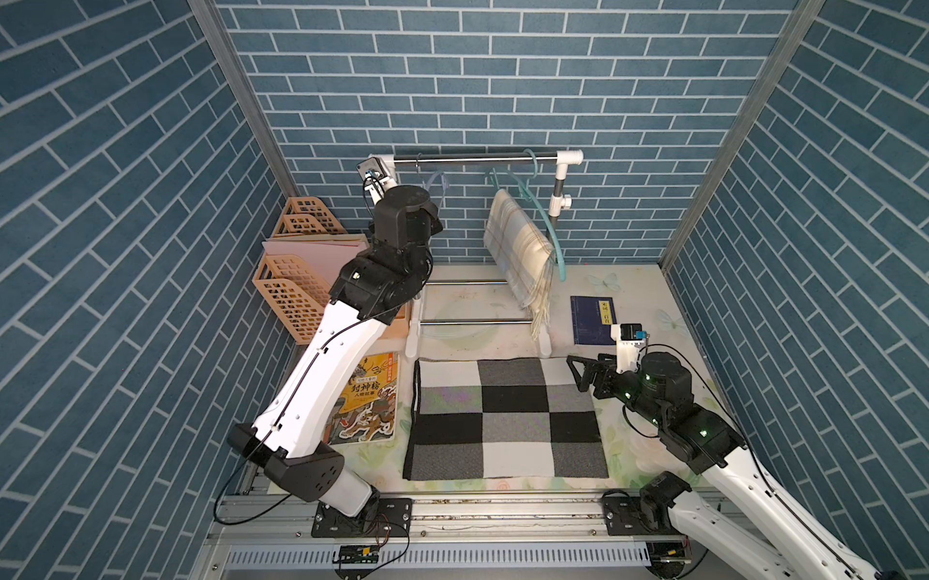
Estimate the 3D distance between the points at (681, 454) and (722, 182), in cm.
81.4
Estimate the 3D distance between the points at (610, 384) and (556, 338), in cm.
39.7
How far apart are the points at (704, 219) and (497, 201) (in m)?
0.652
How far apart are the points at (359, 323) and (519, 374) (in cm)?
62.6
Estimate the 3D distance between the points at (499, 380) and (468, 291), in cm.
32.9
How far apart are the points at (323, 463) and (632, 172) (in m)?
1.006
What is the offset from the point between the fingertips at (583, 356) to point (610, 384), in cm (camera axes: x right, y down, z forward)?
2.3, 3.5, -9.4
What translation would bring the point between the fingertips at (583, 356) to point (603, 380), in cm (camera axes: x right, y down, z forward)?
0.5, 2.5, -10.8
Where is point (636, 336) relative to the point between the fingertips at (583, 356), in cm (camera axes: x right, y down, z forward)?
6.5, -5.4, -10.9
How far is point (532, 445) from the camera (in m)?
0.845
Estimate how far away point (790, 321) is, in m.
0.773
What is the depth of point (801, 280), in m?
0.743
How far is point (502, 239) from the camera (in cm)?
94.6
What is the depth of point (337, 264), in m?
0.902
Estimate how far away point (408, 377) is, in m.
0.957
